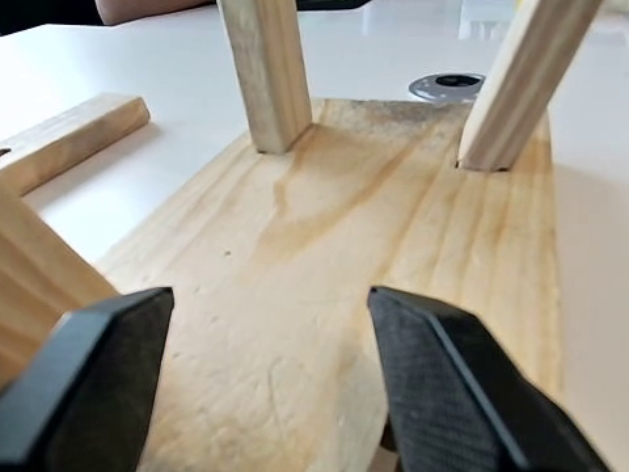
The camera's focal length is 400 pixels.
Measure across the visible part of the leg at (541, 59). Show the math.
Real span ≈ 2.4 cm
Opposite edges: (504, 41), (565, 71)
Apparent span = √((565 − 504)² + (71 − 41)²) = 68 px
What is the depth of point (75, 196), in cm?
21.6
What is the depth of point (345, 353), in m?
0.112
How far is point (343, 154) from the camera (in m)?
0.198
